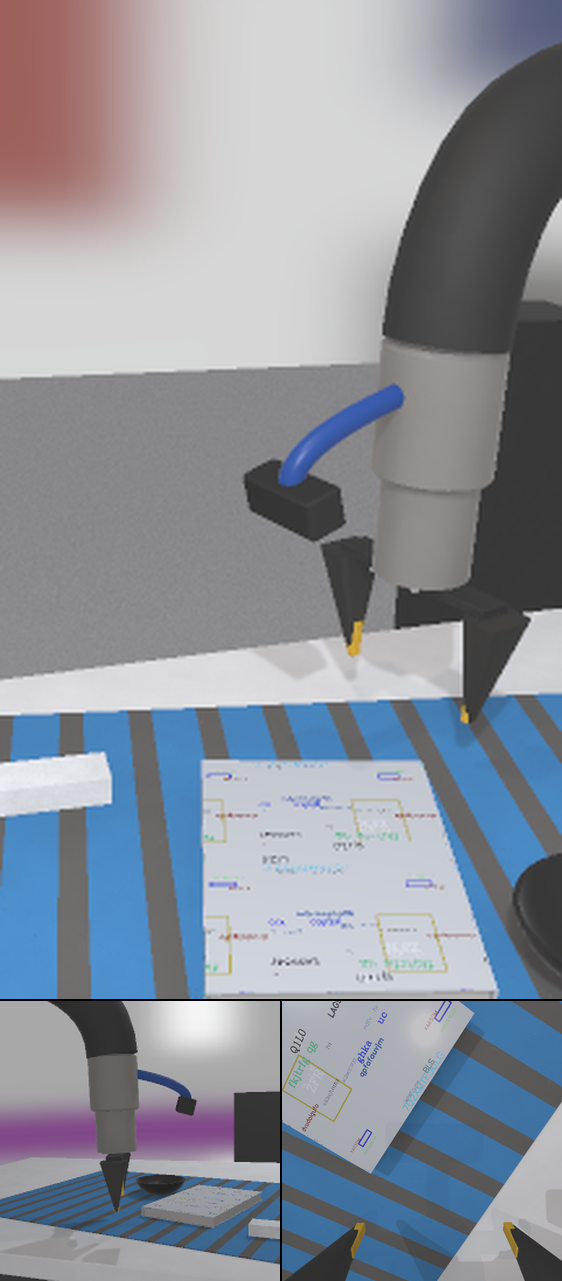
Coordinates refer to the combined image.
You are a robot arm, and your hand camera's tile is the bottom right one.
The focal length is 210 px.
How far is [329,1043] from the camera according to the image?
5.32 inches

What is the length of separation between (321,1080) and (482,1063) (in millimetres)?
109

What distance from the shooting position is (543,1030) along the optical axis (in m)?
0.142

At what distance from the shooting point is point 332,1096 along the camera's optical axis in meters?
0.144

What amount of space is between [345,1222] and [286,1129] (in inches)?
3.55

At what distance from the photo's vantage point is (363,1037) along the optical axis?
0.133 meters

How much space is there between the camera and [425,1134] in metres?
0.165

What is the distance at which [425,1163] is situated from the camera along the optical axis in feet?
0.562

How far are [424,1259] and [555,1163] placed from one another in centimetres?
14.2

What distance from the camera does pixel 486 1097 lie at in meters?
0.155

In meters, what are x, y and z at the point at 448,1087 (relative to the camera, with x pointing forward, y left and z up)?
(0.154, -0.019, 0.039)

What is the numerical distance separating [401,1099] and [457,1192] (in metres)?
0.089

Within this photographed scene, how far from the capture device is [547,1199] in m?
0.178

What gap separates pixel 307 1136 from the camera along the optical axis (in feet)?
0.499

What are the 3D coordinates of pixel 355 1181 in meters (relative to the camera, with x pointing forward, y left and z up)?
(0.177, 0.054, -0.033)

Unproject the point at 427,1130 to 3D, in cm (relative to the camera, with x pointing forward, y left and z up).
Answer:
(16.4, -0.4, 0.8)
